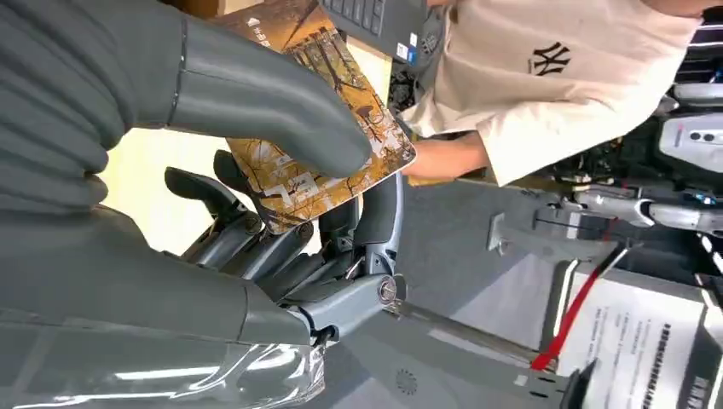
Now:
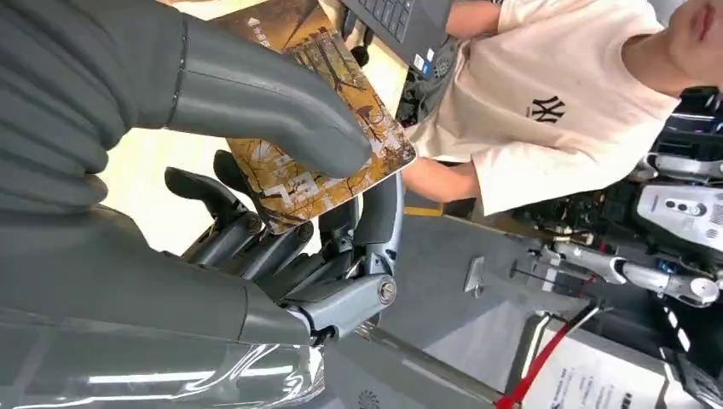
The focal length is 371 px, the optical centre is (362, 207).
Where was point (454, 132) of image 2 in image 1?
[455, 106]
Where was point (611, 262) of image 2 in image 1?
[636, 206]
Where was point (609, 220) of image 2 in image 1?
[629, 161]
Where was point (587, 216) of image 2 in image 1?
[605, 161]
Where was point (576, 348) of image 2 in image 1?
[609, 287]
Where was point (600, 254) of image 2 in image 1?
[624, 199]
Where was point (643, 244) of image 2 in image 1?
[669, 182]
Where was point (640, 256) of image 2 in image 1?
[667, 194]
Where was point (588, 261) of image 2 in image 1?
[612, 207]
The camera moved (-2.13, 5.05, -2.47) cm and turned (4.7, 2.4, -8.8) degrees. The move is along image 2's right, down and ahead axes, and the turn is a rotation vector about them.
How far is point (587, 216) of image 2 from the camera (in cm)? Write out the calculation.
In image 1: (605, 161)
Lens distortion: small
Corrected for the turn = (605, 161) rotated by (-4.7, -2.4, 8.8) degrees = (585, 228)
Disparity in y = 228 − 216 = 12 px
Pixels from centre = 228 − 207 = 21 px
Depth = (focal length × move down − pixels from centre × move ahead) / disparity = (371 × 5.05 − 21 × (-2.47)) / 12 = (1873.55 − (-51.87)) / 12 = 1925.42 / 12 = 160.5 cm
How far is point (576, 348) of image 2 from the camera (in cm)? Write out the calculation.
In image 1: (609, 287)
Lens distortion: small
Corrected for the turn = (609, 287) rotated by (-4.7, -2.4, 8.8) degrees = (576, 353)
Disparity in y = 353 − 348 = 5 px, too small to triangulate
Estimated depth ≈ 561.9 cm
